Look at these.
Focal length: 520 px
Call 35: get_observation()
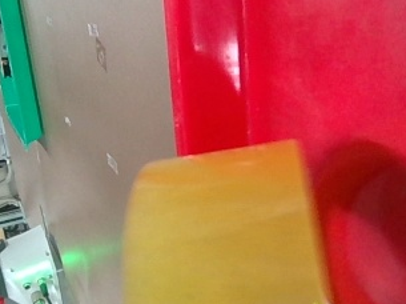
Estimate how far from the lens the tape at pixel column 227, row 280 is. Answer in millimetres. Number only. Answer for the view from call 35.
129
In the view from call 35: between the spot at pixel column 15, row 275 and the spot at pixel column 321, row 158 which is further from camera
spot at pixel column 15, row 275
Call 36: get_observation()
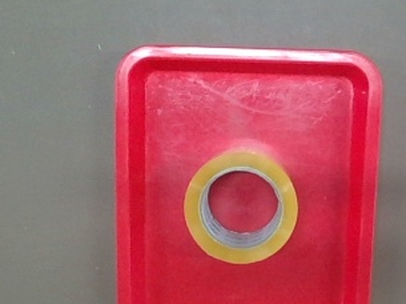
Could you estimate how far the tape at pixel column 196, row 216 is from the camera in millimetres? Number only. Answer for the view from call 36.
509
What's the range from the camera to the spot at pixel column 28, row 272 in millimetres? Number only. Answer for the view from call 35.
1173
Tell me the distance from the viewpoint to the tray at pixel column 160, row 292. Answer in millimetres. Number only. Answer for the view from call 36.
575
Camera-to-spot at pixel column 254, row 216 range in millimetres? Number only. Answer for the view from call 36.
552
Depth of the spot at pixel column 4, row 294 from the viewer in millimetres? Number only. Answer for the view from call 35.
1177
